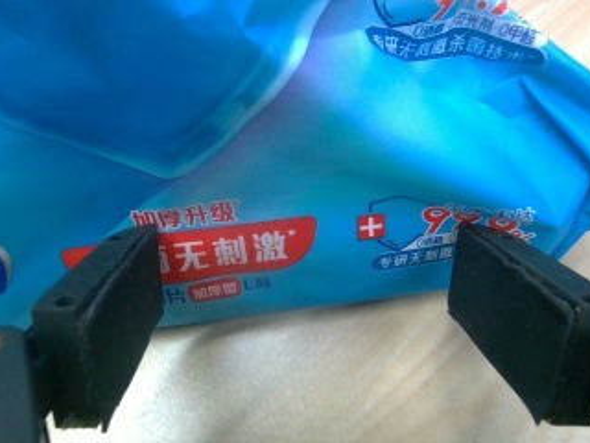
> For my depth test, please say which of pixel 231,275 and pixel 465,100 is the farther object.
pixel 231,275
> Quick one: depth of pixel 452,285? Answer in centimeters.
9.5
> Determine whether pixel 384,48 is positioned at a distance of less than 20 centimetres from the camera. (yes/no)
yes
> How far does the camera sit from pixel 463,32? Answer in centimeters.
8.3
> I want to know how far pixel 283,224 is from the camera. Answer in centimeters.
9.0
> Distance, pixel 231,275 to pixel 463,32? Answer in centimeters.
7.8
